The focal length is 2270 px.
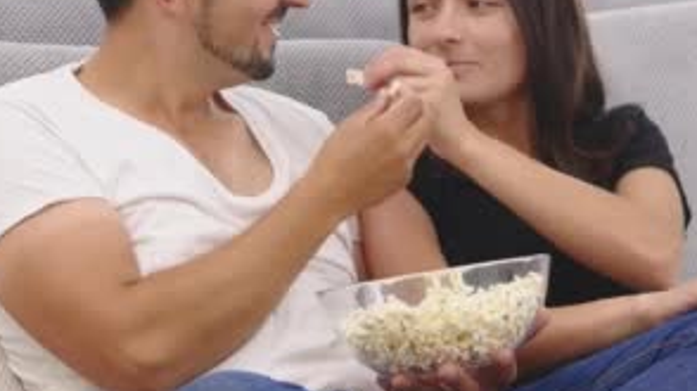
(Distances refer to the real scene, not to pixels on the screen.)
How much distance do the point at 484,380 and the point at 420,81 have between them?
345 mm

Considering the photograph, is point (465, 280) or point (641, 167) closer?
point (465, 280)

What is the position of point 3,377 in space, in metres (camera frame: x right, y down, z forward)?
(-0.32, 0.17, 2.12)

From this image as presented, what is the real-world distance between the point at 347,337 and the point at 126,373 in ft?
0.66

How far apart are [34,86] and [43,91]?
1 centimetres

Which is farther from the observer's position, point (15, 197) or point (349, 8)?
point (349, 8)

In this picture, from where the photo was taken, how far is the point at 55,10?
2.49 meters

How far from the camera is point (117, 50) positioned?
227cm

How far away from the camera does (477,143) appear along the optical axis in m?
2.37

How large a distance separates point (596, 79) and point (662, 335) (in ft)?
1.65

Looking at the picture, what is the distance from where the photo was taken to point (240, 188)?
2.28 meters

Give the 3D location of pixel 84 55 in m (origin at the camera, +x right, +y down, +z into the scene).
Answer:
(-0.27, -0.14, 2.36)

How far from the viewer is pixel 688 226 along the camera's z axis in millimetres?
2700

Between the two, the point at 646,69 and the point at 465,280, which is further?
the point at 646,69

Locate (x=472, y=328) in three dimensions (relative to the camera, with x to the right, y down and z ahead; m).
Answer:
(0.11, 0.12, 2.04)

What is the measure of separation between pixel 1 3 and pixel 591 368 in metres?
0.77

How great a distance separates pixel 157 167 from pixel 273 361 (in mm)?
218

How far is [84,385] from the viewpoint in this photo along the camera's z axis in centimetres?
210

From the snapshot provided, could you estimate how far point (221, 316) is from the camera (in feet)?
6.71

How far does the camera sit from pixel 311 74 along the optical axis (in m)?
2.52

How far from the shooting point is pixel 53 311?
2.03 m
